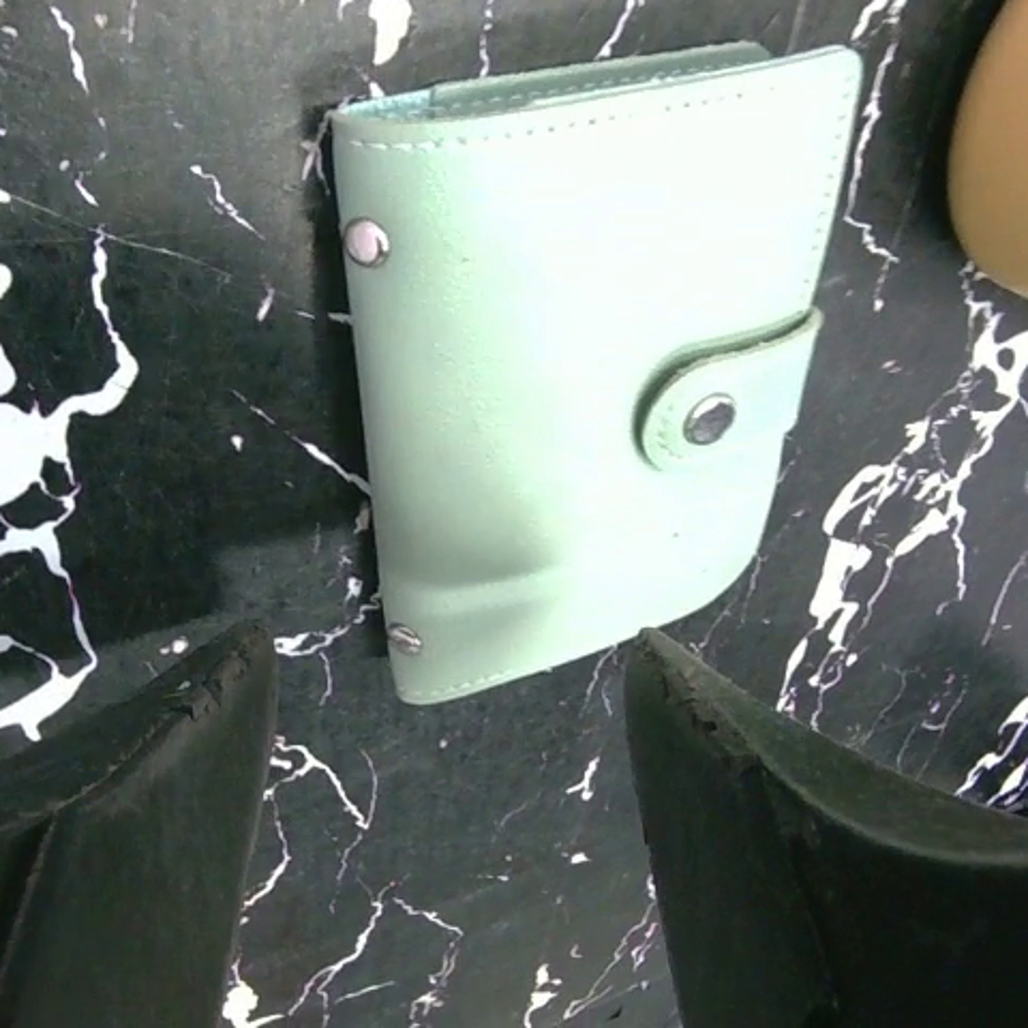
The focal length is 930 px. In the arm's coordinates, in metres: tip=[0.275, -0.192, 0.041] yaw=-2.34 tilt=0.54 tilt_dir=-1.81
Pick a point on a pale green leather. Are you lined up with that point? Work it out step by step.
Pale green leather: at (600, 198)
Going straight down, the gripper lands at: (415, 592)
Offset right in the picture ≈ 0.025 m
Offset up in the picture ≈ 0.065 m
Picture right, in the arm's axes = (cos(yaw), sin(yaw)) = (cos(-2.34), sin(-2.34)) = (-0.696, -0.718)
Picture up, in the arm's axes = (-sin(yaw), cos(yaw)) = (0.718, -0.696)
Move = offset right · picture right + offset up · picture up = 0.025 · (-0.696, -0.718) + 0.065 · (0.718, -0.696) = (0.029, -0.063) m
Goal = tip + move = (0.275, -0.192) + (0.029, -0.063) = (0.304, -0.255) m
Length of the move = √(0.029² + (-0.063)²) = 0.069 m
Lined up (within 0.02 m)? 0.069 ≥ 0.02, so no
